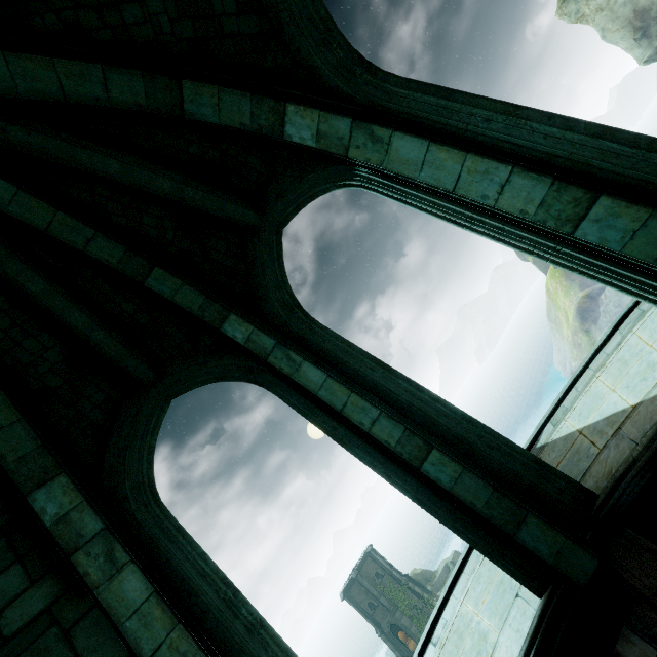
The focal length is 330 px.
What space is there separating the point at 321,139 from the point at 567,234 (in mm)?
2941

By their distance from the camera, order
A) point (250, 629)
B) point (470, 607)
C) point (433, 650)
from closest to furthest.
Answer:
point (250, 629)
point (470, 607)
point (433, 650)

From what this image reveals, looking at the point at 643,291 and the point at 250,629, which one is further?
the point at 250,629

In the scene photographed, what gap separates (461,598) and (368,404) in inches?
180

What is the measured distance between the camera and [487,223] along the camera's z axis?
3.94 metres

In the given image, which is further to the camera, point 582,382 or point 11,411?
point 582,382

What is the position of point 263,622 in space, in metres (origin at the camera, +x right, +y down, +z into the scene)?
(-0.76, 3.44, 3.85)

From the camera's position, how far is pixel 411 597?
40062mm

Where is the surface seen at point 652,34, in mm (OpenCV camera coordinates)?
(29794, -27055, 30219)

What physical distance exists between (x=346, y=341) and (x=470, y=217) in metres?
2.44

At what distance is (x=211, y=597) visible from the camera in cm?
386

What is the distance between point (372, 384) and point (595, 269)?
9.74ft

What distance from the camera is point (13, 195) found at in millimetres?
3984

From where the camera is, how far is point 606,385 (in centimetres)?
552

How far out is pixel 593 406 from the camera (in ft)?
18.1

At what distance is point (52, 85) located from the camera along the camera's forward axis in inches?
145

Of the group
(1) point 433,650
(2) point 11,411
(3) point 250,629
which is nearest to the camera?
(3) point 250,629

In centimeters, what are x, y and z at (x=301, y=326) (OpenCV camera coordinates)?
(-45, -3, 539)

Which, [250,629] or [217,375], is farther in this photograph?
[217,375]

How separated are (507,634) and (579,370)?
5039mm

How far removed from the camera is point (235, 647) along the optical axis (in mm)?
3596

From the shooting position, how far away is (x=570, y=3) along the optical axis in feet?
108

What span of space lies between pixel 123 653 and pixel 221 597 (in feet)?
3.26
